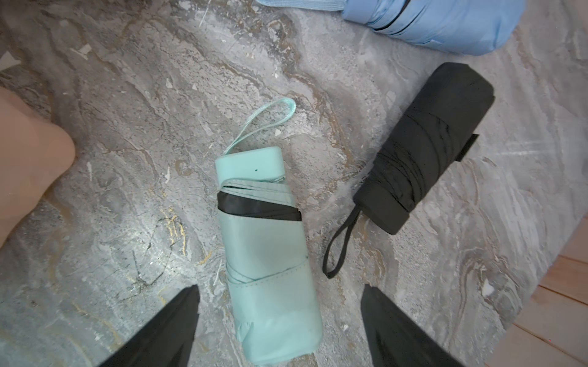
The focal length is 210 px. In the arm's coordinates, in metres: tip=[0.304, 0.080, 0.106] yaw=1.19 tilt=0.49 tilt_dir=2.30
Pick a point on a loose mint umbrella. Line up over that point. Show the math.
Loose mint umbrella: pixel (270, 269)
Where the gripper would land: (264, 250)
Offset right in the image ≈ 0.004 m
Offset up in the image ≈ -0.013 m
Image right, in the arm's axes = (cos(yaw), sin(yaw)) = (cos(1.19), sin(1.19)) = (0.372, 0.928)
Image up, in the arm's axes = (-sin(yaw), cos(yaw)) = (-0.928, 0.372)
Move = offset right × image right + offset up × image up = 0.004 × (0.372, 0.928) + (-0.013) × (-0.928, 0.372) = (0.014, -0.001) m
Target = tip + move = (0.304, 0.080) + (0.014, -0.001) = (0.318, 0.079) m
Length of the move = √(0.014² + (-0.001)²) = 0.014 m
Lined up to begin with (within 0.02 m)? 0.014 < 0.02, so yes
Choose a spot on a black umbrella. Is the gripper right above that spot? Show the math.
Black umbrella: pixel (426, 153)
Where the gripper would land: (264, 250)
Offset right in the image ≈ 0.146 m
Offset up in the image ≈ 0.074 m
Image right, in the arm's axes = (cos(yaw), sin(yaw)) = (cos(1.19), sin(1.19)) = (0.372, 0.928)
Image up, in the arm's axes = (-sin(yaw), cos(yaw)) = (-0.928, 0.372)
Move = offset right × image right + offset up × image up = 0.146 × (0.372, 0.928) + 0.074 × (-0.928, 0.372) = (-0.014, 0.163) m
Target = tip + move = (0.304, 0.080) + (-0.014, 0.163) = (0.290, 0.243) m
Length of the move = √((-0.014)² + 0.163²) = 0.164 m
Lined up (within 0.02 m)? 0.164 ≥ 0.02, so no
